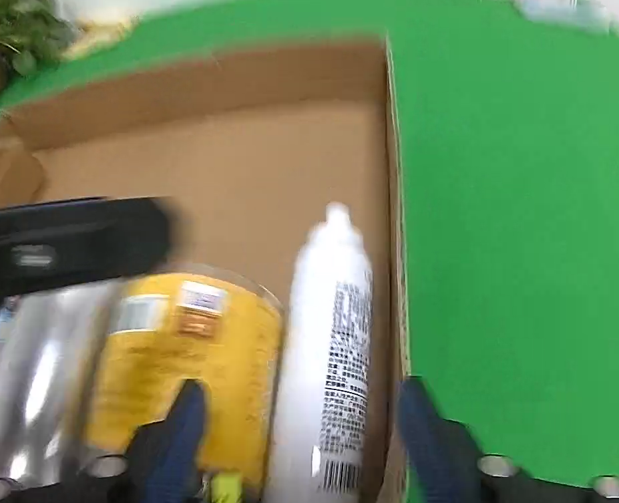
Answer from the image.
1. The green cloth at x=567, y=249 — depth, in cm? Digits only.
24.7
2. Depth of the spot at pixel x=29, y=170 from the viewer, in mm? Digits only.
375
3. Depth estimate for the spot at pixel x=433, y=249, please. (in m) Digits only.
0.264
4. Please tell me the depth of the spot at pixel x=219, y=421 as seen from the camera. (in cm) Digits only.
15.1
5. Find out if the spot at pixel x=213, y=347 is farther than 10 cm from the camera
Yes
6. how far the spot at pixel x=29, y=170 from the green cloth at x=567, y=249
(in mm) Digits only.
515
